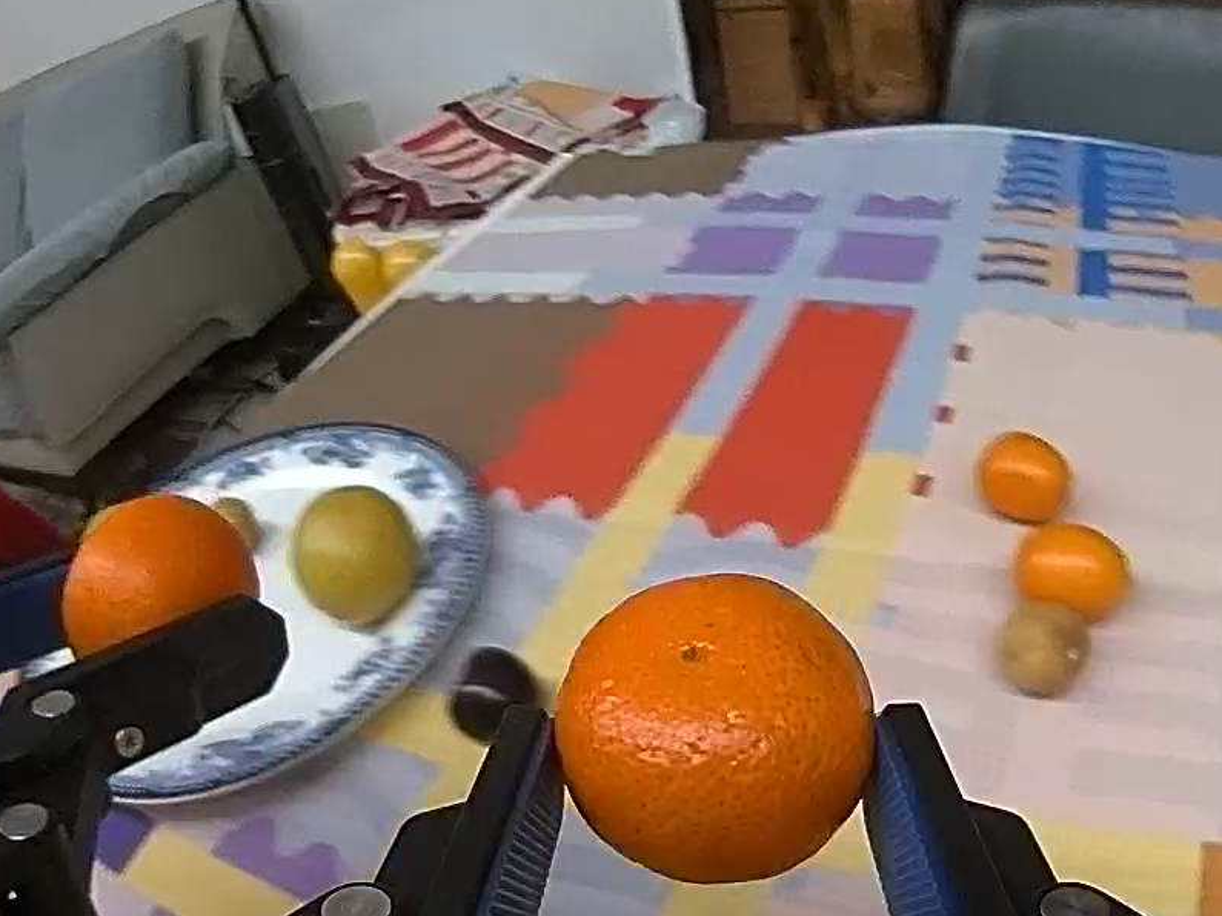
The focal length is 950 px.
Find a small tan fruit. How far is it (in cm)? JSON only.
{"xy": [1044, 641], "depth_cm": 26.2}
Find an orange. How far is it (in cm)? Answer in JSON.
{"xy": [710, 710], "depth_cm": 10.5}
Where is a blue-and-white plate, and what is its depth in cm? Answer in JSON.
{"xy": [343, 669], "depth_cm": 31.2}
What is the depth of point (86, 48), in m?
2.029
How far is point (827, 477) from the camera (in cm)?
37.3
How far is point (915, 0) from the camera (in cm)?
123.0
